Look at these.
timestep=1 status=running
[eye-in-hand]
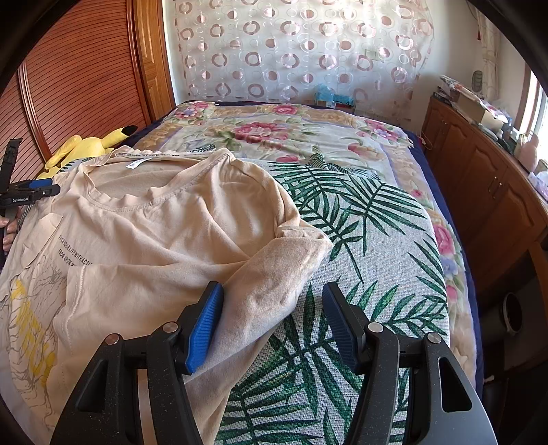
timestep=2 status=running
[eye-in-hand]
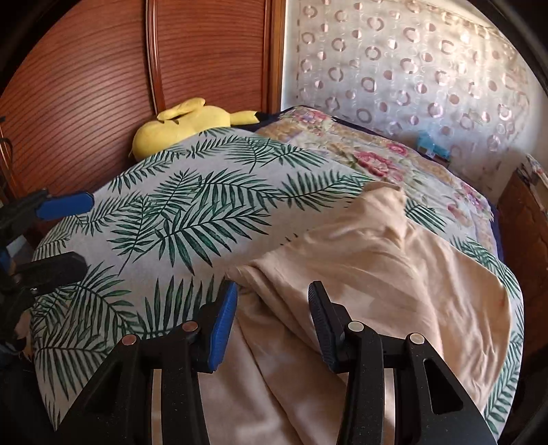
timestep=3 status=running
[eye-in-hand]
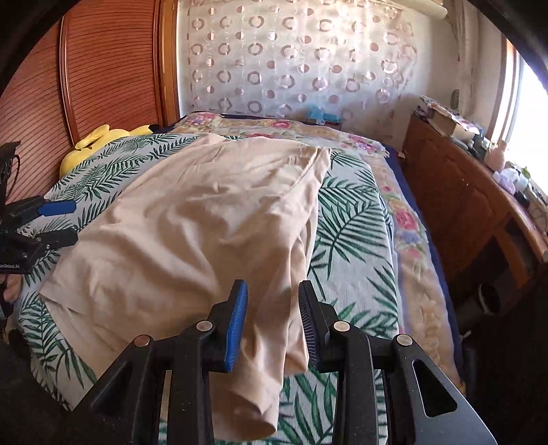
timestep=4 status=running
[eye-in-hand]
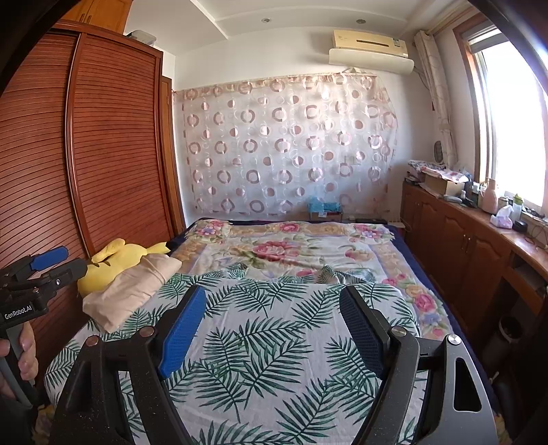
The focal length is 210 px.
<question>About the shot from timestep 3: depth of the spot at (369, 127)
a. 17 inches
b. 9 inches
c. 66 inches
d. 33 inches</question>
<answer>c</answer>
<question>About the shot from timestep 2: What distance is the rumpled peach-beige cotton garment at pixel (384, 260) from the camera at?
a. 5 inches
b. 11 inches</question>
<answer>a</answer>
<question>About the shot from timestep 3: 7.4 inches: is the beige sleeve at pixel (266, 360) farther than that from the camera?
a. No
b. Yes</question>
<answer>a</answer>
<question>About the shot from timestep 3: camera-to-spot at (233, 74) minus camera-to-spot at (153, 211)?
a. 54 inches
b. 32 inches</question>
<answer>a</answer>
